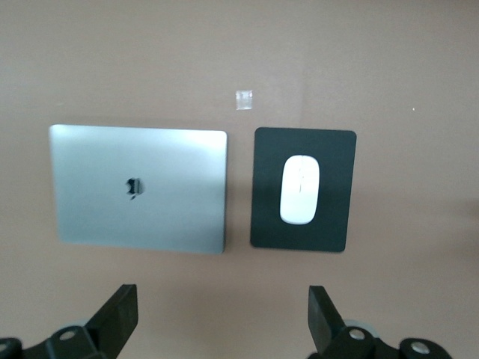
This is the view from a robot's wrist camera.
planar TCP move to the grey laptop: left 0.172 meters, then up 0.025 meters
